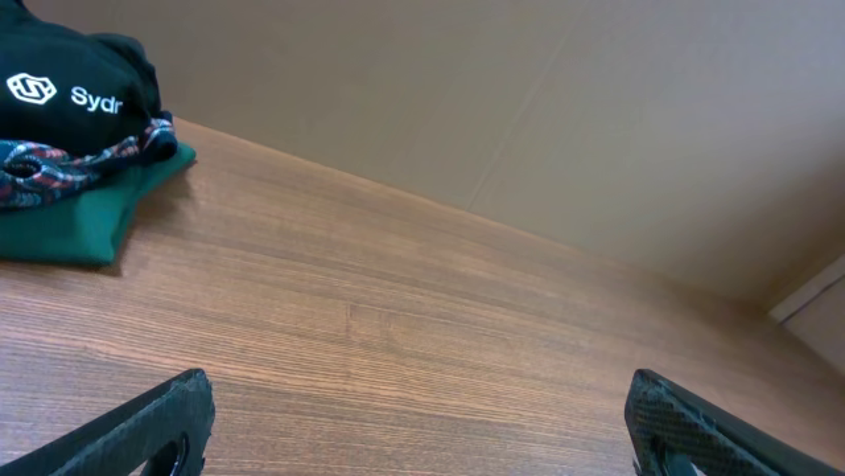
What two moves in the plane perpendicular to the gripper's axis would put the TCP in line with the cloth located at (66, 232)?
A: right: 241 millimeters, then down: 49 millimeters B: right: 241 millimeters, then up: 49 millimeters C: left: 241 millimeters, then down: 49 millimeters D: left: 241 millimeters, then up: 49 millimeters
C
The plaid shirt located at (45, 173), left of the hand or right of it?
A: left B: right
A
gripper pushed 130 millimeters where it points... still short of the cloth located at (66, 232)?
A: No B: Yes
B
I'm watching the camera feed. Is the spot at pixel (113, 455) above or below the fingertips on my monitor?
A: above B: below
B
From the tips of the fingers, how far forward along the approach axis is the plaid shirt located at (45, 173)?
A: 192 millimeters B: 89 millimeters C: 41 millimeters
A
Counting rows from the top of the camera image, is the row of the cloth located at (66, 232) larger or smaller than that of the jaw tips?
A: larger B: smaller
B
